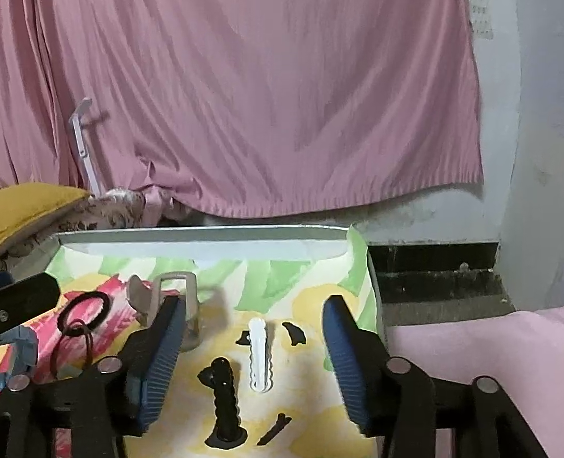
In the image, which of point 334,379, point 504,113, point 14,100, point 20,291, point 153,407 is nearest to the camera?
point 153,407

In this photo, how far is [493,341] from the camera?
0.181 metres

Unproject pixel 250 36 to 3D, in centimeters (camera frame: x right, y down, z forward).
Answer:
(-9.0, -62.2, 90.2)

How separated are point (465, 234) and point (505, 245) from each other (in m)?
0.198

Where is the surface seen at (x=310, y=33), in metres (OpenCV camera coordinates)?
(0.103, -0.610, 0.874)

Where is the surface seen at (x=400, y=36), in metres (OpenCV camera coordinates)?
(0.391, -0.600, 0.837)

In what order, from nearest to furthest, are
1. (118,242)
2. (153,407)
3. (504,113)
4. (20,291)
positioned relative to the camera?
(153,407), (20,291), (118,242), (504,113)

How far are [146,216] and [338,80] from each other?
0.775 m

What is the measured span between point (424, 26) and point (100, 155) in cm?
134.2

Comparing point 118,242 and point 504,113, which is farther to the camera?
point 504,113

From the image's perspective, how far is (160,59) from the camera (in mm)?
975

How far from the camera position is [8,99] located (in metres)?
1.093

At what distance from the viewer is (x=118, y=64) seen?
0.973 meters

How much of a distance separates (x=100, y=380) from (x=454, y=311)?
130.4 centimetres

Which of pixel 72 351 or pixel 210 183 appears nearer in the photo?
pixel 72 351

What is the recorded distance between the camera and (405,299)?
1212 mm

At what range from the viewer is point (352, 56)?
89.5 cm

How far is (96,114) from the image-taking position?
1.122 metres

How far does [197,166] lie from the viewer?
3.882 ft

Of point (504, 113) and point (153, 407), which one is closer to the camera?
point (153, 407)

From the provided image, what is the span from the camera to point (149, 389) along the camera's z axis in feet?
0.234

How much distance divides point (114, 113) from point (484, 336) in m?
1.355

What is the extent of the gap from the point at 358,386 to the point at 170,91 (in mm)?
1178
